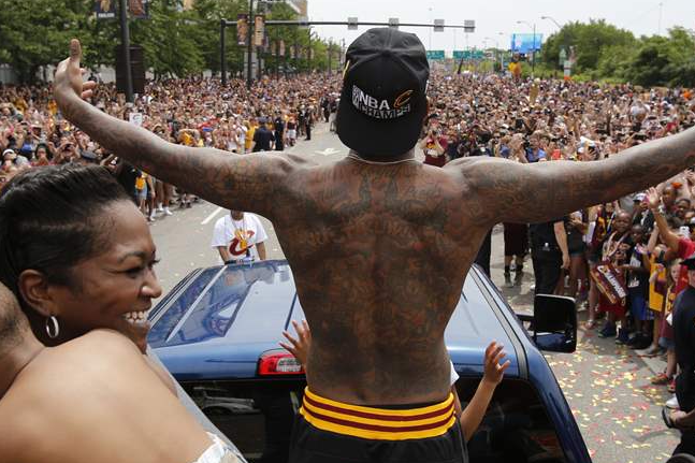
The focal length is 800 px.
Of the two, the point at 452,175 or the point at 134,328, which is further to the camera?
the point at 452,175

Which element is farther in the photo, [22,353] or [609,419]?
[609,419]

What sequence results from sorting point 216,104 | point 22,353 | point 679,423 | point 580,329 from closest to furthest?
point 22,353 < point 679,423 < point 580,329 < point 216,104

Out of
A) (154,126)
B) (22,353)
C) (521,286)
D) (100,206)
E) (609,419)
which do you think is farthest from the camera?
(154,126)

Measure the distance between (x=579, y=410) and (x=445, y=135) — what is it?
14431 mm

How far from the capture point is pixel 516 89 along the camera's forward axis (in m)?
59.8

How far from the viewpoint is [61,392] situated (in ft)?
4.02

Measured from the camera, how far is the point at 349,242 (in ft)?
7.43

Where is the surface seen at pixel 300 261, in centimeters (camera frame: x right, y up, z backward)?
(-14, -9, -234)

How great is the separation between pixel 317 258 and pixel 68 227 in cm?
91

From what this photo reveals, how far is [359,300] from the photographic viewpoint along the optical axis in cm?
228

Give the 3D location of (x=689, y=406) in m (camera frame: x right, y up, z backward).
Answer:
(2.32, -1.19, -5.46)

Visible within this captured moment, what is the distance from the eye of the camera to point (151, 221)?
17.0 meters

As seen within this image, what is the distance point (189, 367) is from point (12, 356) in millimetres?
1554

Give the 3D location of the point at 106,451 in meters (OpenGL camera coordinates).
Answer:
(-0.36, -0.33, -1.20)

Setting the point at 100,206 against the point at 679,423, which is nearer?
the point at 100,206

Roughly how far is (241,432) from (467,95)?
48727 mm

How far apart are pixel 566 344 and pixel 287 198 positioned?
1925mm

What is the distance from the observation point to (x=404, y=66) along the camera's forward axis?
2.23m

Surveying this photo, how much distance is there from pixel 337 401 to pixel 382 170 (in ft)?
2.22

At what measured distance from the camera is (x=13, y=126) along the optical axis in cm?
1776

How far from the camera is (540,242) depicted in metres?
10.3

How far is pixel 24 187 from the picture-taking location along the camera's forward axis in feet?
5.15
